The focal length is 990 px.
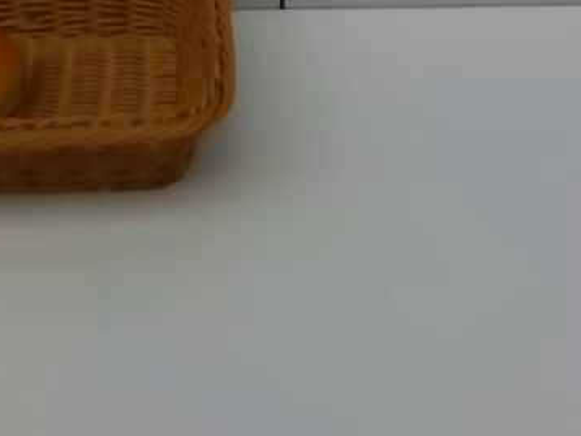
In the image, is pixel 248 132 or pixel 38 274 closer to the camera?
pixel 38 274

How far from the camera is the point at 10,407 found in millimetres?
440

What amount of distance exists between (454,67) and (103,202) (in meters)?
0.244

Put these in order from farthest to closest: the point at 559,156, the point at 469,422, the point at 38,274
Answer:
1. the point at 559,156
2. the point at 38,274
3. the point at 469,422

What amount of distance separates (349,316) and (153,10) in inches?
10.46

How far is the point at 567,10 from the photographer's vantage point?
0.686 m

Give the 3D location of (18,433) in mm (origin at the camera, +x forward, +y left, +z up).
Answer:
(430, 120, -95)

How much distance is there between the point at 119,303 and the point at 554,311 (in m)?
0.213

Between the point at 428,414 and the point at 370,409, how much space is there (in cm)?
2.6

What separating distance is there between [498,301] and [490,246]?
3.9 cm

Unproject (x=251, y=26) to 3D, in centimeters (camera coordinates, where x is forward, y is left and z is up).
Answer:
(66.4, 2.6, 12.7)

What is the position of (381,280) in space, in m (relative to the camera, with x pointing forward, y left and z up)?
(0.502, -0.046, -0.032)

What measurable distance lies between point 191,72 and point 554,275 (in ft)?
0.779

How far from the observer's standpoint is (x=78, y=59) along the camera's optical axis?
24.55 inches

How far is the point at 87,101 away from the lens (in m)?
0.593

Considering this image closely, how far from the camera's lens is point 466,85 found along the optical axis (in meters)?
0.623

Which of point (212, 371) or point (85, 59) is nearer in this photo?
point (212, 371)

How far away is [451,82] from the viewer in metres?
0.626

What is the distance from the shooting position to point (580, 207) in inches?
21.46

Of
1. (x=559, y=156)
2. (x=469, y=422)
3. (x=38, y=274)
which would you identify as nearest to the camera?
(x=469, y=422)

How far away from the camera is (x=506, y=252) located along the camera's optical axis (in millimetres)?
519

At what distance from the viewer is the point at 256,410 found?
0.442 meters
